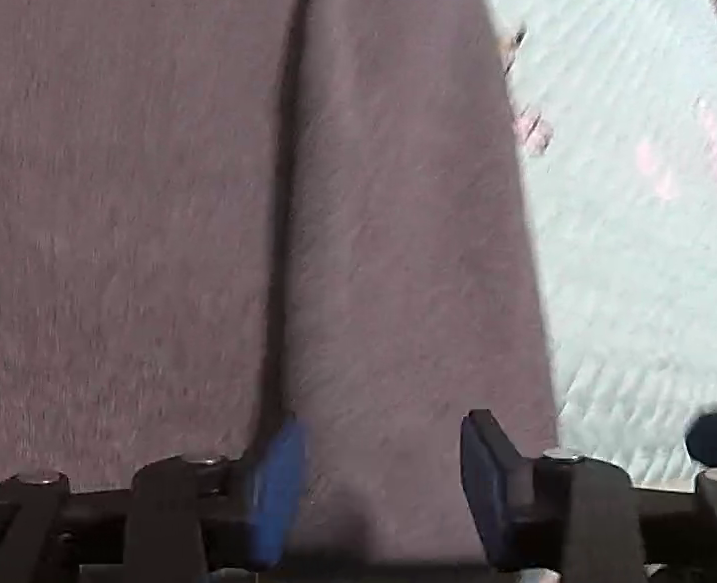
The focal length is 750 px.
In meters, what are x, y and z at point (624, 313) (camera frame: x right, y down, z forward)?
(0.140, 0.012, 0.377)

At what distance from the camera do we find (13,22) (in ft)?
0.58

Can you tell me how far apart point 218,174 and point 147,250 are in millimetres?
36

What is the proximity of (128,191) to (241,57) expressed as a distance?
0.07m

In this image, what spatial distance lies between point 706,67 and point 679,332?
55.4cm

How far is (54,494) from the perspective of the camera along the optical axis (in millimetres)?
94

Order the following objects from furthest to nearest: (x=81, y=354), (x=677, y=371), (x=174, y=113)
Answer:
1. (x=677, y=371)
2. (x=174, y=113)
3. (x=81, y=354)

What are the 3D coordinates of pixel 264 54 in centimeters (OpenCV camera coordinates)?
(-3.2, -7.9, 23.9)

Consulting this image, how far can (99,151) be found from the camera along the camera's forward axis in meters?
0.18

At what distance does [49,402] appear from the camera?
0.15 metres

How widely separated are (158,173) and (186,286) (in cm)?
3.2

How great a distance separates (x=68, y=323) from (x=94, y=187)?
3.7cm

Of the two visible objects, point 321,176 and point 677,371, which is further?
point 677,371

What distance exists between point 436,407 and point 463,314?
0.04 m

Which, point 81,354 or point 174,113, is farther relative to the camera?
point 174,113

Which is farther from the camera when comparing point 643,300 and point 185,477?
point 643,300

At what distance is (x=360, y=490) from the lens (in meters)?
0.18

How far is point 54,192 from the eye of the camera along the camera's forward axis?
0.17 metres

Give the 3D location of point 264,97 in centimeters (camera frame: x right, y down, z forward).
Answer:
(-3.0, -6.1, 23.1)

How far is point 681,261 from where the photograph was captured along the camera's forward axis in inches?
18.52

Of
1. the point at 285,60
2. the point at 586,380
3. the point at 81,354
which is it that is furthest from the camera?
the point at 586,380

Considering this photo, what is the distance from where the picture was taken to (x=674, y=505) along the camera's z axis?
0.305 ft

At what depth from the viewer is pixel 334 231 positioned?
214 millimetres
